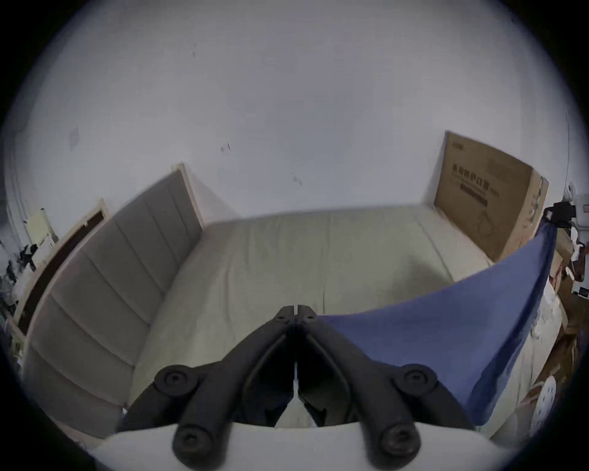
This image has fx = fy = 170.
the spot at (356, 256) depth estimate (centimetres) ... 63
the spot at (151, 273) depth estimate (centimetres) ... 49
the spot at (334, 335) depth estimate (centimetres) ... 7
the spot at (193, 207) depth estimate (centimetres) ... 85
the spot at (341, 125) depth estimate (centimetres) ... 70
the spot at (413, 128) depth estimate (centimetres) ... 67
